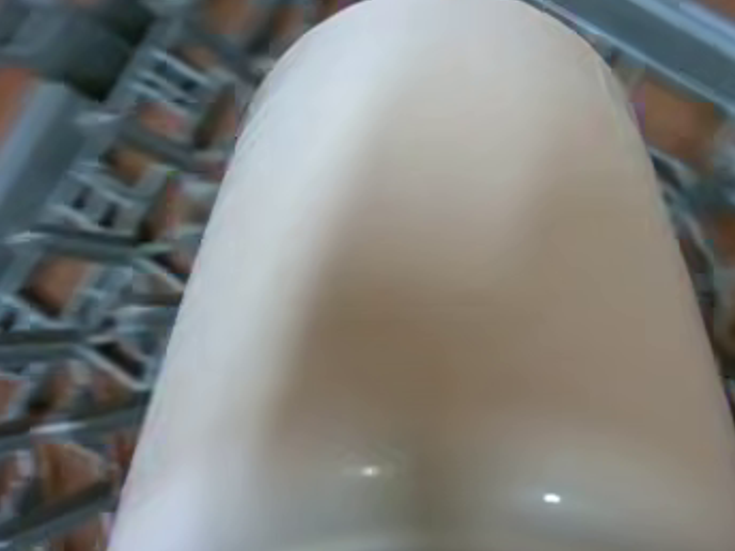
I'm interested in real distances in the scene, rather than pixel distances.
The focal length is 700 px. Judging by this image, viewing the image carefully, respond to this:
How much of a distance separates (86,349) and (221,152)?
117 millimetres

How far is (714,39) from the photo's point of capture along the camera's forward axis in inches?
9.86

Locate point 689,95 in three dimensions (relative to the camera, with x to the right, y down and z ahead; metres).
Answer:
(0.147, -0.083, 0.303)

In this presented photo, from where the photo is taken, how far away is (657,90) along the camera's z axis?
31.3 cm

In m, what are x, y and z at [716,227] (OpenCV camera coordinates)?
(0.160, -0.022, 0.303)

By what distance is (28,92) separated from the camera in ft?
0.98

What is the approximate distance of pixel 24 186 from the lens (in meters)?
0.33

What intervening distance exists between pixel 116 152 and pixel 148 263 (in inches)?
2.25

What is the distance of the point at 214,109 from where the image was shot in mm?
344

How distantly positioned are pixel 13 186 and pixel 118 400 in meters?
0.11

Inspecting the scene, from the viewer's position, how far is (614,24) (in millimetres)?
288

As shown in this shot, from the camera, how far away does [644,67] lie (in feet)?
1.00

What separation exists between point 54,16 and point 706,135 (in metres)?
0.28

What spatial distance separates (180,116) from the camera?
349mm

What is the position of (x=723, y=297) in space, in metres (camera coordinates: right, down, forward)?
(0.162, 0.010, 0.301)

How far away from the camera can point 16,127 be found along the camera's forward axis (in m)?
0.30

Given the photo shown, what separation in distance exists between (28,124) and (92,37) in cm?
4.6
